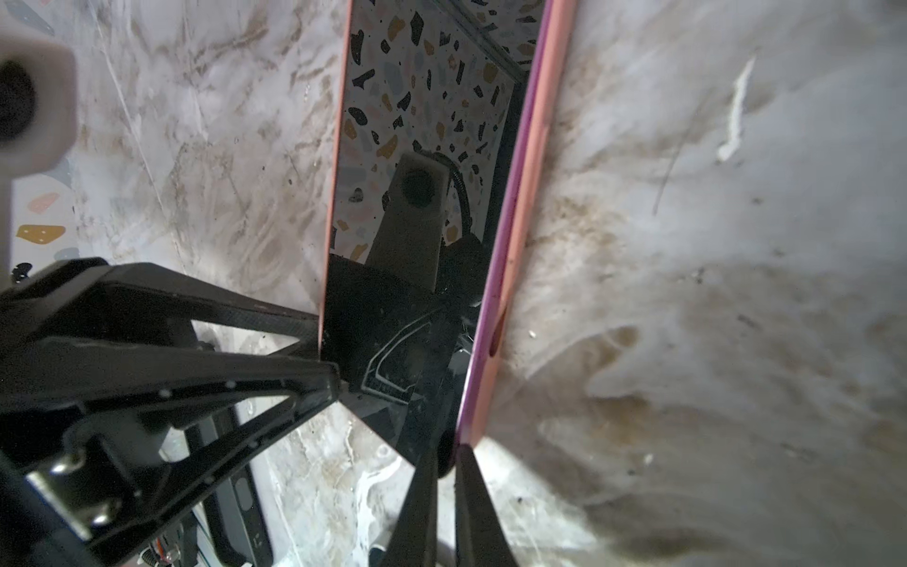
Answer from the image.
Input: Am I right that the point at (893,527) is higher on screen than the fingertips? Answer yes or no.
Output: no
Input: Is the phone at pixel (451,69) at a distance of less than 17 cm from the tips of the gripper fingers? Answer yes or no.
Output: yes
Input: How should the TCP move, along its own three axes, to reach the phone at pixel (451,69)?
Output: 0.3 cm to the right, 9.8 cm up, 5.2 cm forward
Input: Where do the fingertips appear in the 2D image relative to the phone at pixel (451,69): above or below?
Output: below
